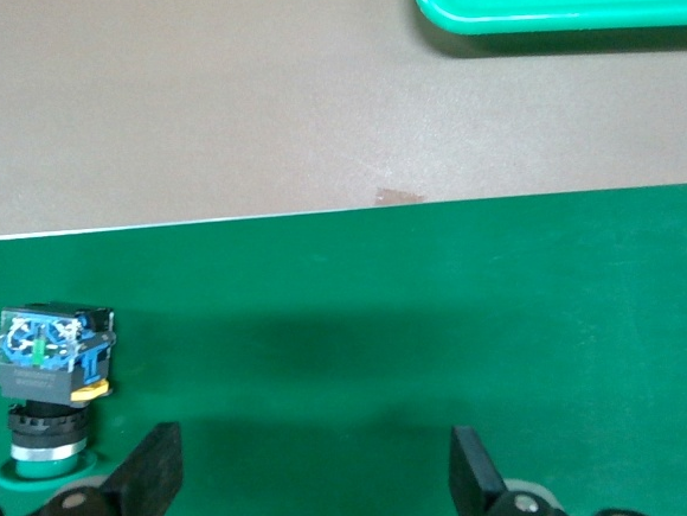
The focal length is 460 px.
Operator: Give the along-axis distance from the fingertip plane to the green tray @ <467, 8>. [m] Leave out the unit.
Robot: 0.104
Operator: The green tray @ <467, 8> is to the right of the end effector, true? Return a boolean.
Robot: true
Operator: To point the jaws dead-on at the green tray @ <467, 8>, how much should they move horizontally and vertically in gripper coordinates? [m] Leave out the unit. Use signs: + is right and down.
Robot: (0.075, -0.191)
